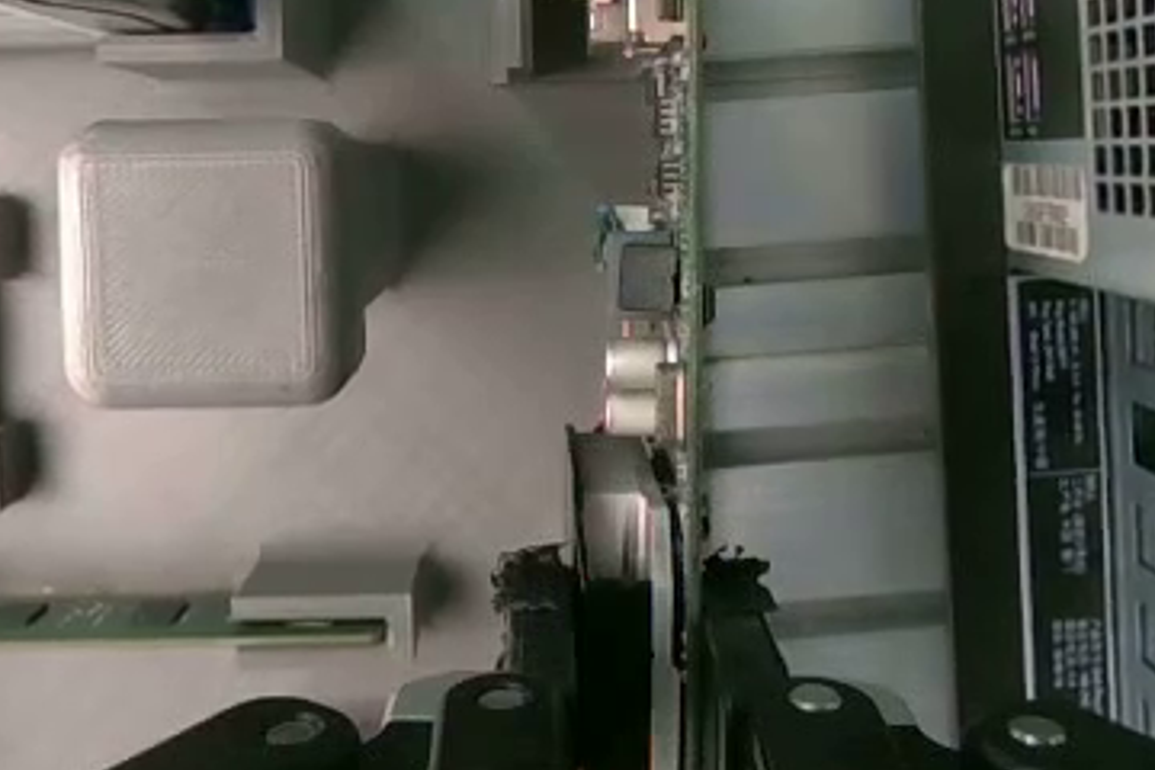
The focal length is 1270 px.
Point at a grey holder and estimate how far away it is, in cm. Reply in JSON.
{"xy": [226, 245], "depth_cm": 12.5}
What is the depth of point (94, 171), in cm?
12.5
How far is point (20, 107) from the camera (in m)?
0.263
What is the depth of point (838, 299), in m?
0.273
